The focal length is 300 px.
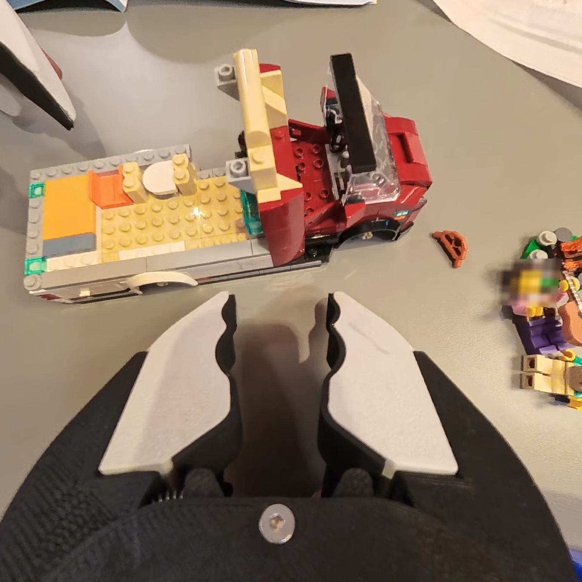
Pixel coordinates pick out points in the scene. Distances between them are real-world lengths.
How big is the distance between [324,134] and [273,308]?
0.275ft

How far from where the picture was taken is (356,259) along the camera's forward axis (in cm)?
16.0

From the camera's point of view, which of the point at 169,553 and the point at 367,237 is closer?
the point at 169,553

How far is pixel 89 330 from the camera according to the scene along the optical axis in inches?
6.00

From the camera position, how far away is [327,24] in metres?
0.21

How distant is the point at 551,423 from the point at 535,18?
22.4cm

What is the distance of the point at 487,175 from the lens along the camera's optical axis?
0.17 metres

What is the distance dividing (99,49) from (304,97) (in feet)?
0.47

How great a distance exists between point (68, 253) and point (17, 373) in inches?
2.74

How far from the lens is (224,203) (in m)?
0.15

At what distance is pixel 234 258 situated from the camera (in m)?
0.14

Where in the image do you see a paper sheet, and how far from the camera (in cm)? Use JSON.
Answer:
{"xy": [547, 6], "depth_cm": 18.9}

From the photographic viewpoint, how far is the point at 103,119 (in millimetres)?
194

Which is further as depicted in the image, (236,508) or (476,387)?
(476,387)

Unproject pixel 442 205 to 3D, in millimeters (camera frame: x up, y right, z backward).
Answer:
(44, 81, -168)

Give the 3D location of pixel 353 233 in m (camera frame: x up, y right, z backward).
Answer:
(0.026, 0.029, -0.144)

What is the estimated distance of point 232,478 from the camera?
12.9cm
